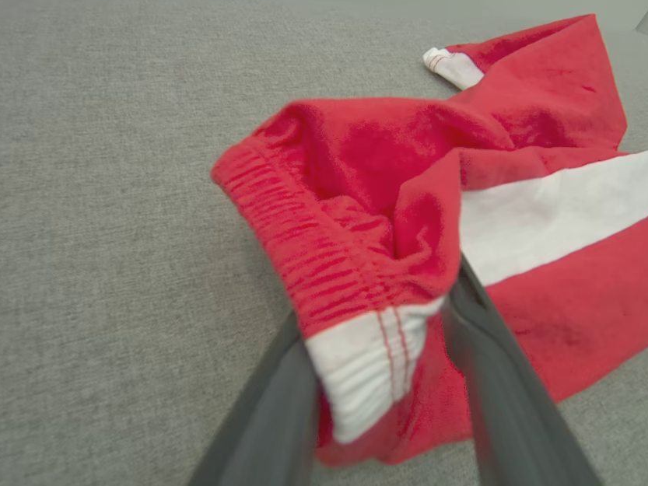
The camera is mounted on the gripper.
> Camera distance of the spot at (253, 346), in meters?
0.146 meters
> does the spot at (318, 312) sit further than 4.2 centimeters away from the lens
yep
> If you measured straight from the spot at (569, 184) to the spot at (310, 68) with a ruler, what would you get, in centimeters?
17.3 centimeters
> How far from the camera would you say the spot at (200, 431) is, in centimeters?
13.0 centimeters
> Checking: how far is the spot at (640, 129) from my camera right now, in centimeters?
27.6 centimeters
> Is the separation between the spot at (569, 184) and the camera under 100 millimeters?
nope
